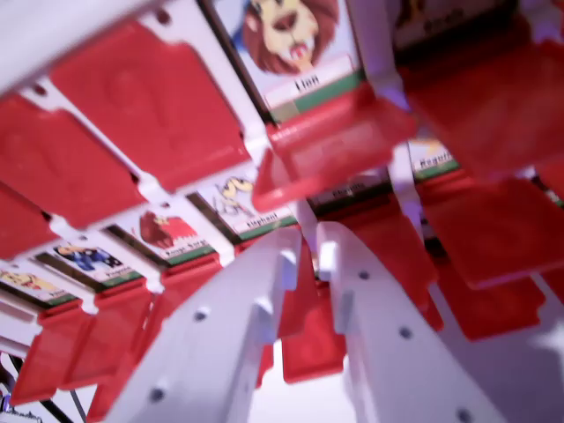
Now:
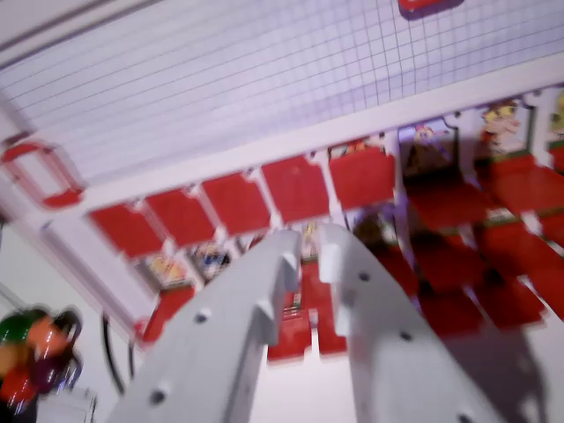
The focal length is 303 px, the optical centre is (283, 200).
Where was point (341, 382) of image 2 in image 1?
hidden
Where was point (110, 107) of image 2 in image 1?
out of view
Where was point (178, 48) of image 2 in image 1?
out of view
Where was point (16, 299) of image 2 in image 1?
out of view
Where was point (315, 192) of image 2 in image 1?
[207, 117]
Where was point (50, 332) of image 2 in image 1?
out of view
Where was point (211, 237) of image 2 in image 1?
[48, 233]
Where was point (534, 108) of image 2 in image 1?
out of view
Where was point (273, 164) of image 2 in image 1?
[73, 61]
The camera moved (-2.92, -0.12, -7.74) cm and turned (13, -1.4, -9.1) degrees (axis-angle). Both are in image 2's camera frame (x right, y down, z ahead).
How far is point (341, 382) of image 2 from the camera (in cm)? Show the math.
Match in image 1: hidden, so can't triangulate
Estimated depth: about 20.5 cm
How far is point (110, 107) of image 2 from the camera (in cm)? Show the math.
Match in image 1: out of view, so can't triangulate
Estimated depth: about 13.0 cm
